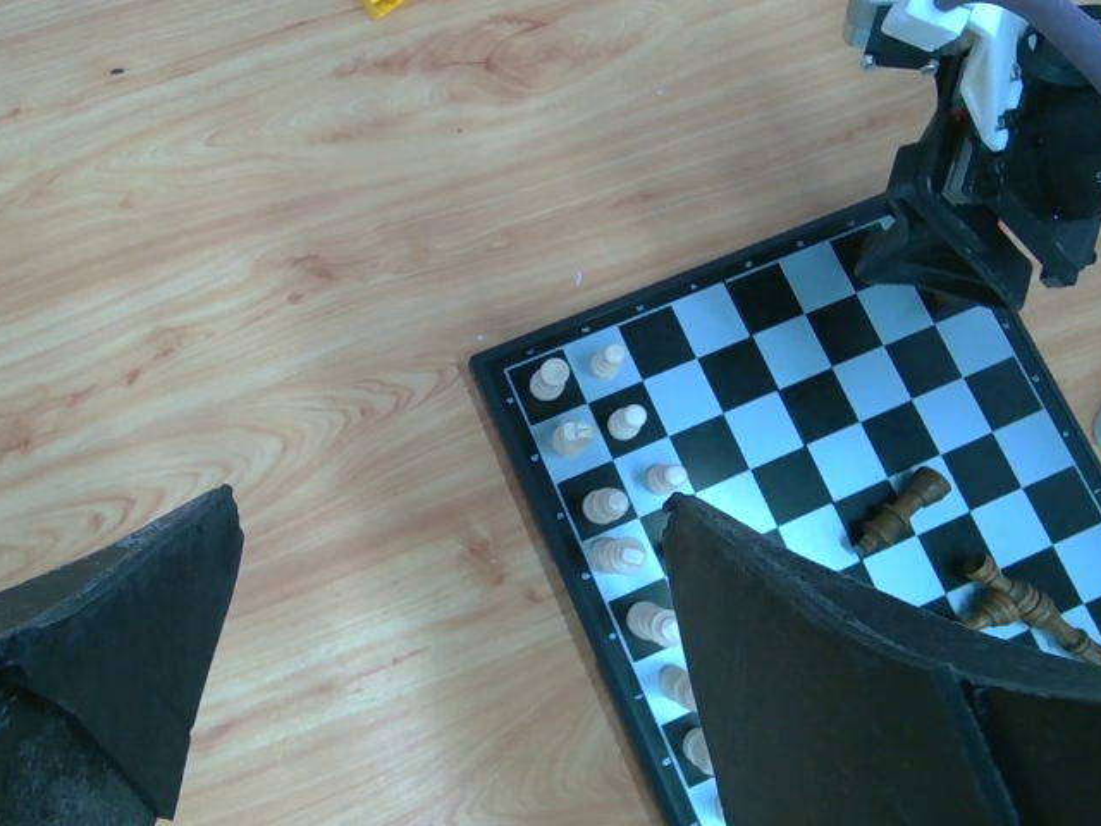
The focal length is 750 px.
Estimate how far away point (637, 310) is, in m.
0.39
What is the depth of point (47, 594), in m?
0.09
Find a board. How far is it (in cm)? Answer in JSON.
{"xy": [818, 382], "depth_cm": 38.8}
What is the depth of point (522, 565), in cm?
38.5
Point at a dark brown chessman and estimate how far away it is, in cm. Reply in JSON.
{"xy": [888, 525], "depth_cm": 36.2}
